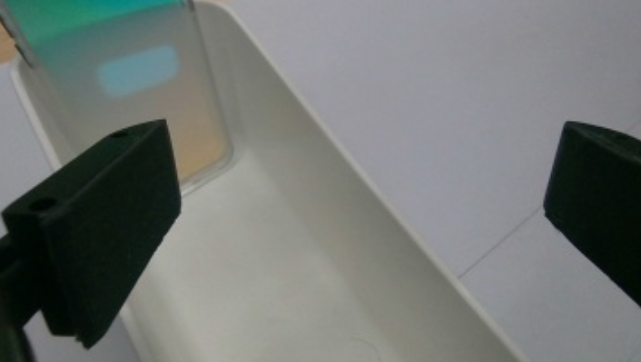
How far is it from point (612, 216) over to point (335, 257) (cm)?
16.0 cm
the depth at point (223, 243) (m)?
0.228 m
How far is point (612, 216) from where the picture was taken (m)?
0.071 m
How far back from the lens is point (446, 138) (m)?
0.290 m
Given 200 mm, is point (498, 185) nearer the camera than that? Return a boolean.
false
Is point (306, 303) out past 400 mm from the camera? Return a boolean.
false
